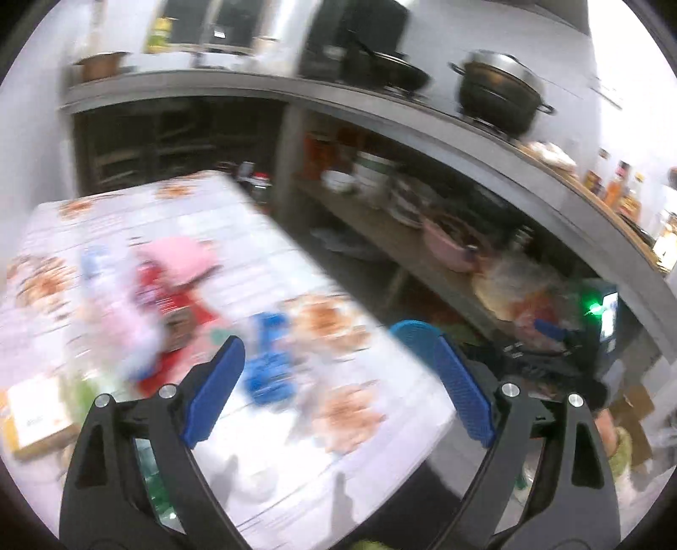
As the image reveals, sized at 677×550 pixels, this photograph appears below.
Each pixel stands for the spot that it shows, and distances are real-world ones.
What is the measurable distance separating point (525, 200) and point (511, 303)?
0.292 m

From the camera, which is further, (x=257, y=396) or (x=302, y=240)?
(x=302, y=240)

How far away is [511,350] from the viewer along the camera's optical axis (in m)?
0.212

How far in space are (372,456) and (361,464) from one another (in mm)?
15

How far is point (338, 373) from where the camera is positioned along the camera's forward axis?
11.02 inches

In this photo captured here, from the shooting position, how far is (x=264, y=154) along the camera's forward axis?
1477 mm

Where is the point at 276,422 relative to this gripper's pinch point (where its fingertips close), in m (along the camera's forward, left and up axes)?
(0.086, 0.062, -0.114)

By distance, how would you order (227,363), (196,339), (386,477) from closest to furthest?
(227,363)
(386,477)
(196,339)

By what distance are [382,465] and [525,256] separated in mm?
732

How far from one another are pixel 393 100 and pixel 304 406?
2.297 feet

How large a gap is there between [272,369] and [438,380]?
219 millimetres

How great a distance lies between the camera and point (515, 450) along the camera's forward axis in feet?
0.144

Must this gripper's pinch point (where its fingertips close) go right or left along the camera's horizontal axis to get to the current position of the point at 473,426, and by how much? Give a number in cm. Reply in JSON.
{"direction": "right", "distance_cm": 4.6}

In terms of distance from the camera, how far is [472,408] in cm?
7.2

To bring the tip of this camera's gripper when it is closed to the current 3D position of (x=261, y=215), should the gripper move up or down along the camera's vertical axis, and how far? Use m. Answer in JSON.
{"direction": "up", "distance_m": 0.145}

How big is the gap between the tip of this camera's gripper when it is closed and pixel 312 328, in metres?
0.198

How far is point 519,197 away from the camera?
1.524 feet

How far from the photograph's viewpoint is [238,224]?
0.466 m

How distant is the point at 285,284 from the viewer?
37.2 cm

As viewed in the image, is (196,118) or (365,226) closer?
(365,226)

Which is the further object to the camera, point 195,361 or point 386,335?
point 386,335

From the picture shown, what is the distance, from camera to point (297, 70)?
110.2 cm

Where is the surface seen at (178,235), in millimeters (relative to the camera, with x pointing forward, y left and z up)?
(392, 285, 60)

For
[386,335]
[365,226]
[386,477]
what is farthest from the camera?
[365,226]

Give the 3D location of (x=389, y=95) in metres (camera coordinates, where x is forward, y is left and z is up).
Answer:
(0.581, -0.132, 0.471)

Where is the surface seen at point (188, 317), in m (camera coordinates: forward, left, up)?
(0.237, 0.160, -0.050)

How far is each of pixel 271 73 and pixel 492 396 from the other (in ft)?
4.654
